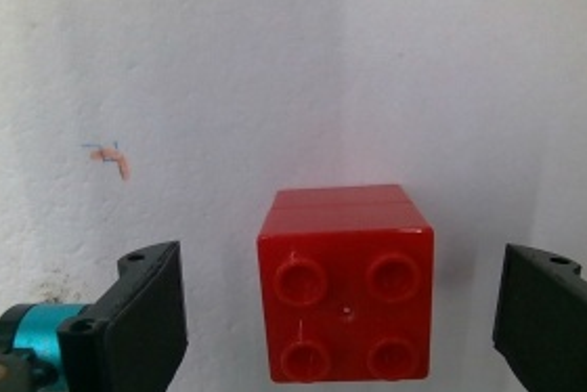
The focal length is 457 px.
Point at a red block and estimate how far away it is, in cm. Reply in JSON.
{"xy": [347, 283], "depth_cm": 8.1}
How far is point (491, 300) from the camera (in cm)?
12.7
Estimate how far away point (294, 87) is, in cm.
11.2
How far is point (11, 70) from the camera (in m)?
0.115
